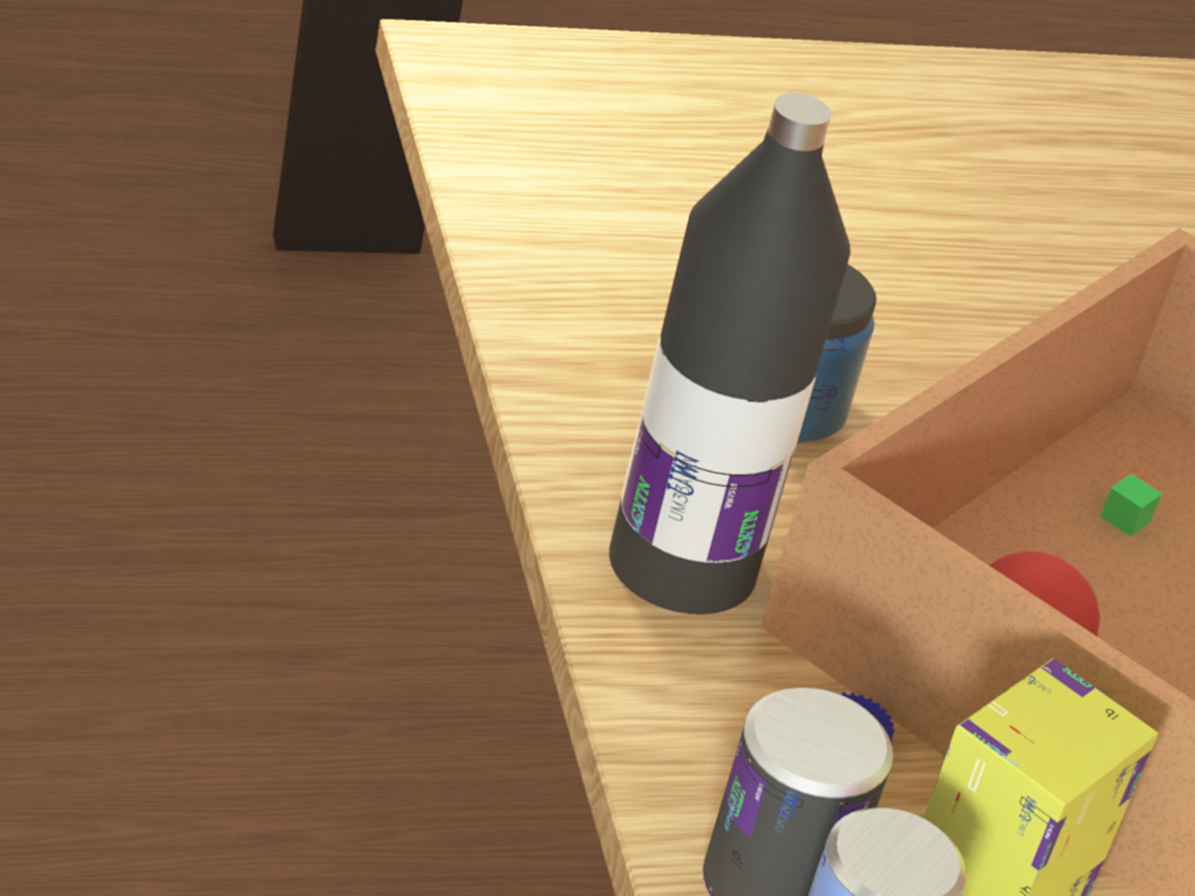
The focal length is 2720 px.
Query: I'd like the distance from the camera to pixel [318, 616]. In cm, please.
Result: 289cm
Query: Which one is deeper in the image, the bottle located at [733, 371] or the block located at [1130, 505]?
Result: the block
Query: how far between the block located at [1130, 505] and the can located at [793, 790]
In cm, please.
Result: 45cm
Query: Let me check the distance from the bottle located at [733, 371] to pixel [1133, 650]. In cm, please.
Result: 32cm
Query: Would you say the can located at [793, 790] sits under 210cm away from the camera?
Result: yes
